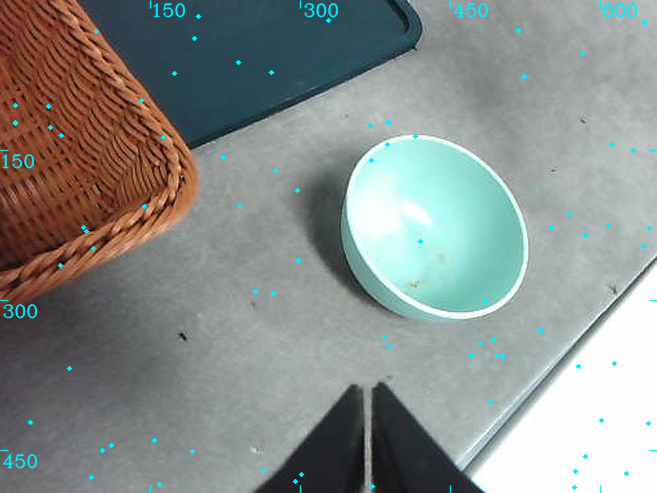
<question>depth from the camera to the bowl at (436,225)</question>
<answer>15.8 in.</answer>
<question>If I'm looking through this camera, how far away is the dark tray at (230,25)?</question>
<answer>16.7 in.</answer>
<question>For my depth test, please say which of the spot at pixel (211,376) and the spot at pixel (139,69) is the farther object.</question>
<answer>The spot at pixel (139,69).</answer>
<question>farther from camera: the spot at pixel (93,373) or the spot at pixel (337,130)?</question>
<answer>The spot at pixel (337,130).</answer>
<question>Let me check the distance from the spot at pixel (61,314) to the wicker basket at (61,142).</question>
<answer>3.8 in.</answer>
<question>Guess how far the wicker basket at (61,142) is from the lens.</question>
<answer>13.4 in.</answer>
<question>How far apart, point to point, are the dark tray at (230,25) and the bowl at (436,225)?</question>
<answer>7.9 in.</answer>
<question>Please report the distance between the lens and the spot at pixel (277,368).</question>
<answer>13.2 in.</answer>
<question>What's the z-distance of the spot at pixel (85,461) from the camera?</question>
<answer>11.3 in.</answer>
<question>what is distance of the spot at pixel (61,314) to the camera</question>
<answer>12.3 in.</answer>
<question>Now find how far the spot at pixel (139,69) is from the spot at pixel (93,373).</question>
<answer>7.6 in.</answer>
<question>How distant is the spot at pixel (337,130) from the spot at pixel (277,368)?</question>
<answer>7.0 in.</answer>
